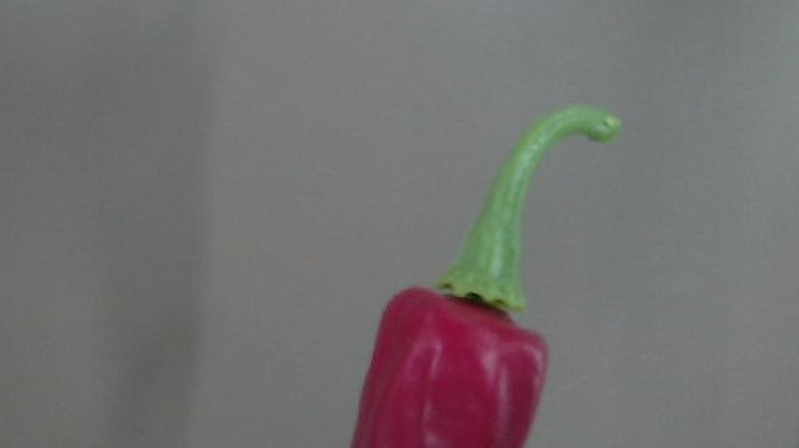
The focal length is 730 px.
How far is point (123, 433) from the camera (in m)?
0.26
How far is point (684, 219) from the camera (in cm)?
31.2
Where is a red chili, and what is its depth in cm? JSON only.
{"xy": [453, 385], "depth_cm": 12.0}
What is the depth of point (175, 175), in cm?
27.5
